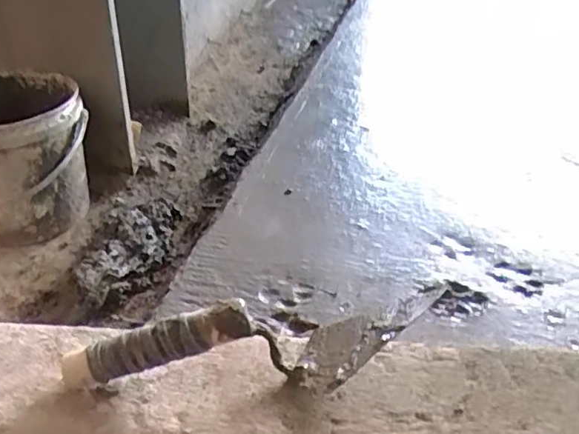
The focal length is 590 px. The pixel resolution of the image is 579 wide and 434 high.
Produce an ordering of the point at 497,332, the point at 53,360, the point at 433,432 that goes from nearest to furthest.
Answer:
the point at 433,432 < the point at 53,360 < the point at 497,332

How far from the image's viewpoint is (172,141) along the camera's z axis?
113.3cm

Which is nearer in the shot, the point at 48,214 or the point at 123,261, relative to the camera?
the point at 123,261

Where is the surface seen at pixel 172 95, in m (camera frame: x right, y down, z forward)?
(-0.247, -0.257, 1.228)

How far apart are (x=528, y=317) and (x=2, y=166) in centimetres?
68.4

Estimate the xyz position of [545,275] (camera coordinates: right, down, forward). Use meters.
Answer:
(0.294, 0.067, 0.695)

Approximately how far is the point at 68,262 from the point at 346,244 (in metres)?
0.391

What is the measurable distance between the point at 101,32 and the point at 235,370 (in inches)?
25.93

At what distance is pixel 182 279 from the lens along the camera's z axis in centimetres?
66.9

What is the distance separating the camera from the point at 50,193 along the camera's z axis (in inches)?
32.55

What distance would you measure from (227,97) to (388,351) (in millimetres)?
1044

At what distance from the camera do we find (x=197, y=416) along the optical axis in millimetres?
415

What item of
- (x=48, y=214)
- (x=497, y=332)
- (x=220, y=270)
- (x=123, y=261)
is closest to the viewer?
(x=497, y=332)

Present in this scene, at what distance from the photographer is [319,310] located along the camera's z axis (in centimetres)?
62.2

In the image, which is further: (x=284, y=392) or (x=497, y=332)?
(x=497, y=332)

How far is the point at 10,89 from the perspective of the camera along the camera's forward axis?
3.019 feet

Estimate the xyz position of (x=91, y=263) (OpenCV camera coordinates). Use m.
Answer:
(-0.250, 0.059, 0.731)

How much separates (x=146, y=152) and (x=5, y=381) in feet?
2.177

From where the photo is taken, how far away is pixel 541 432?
414mm

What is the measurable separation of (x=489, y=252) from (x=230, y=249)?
0.313 meters

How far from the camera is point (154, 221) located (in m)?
0.853

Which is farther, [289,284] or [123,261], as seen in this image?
[123,261]

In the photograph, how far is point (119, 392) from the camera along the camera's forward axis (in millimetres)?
428
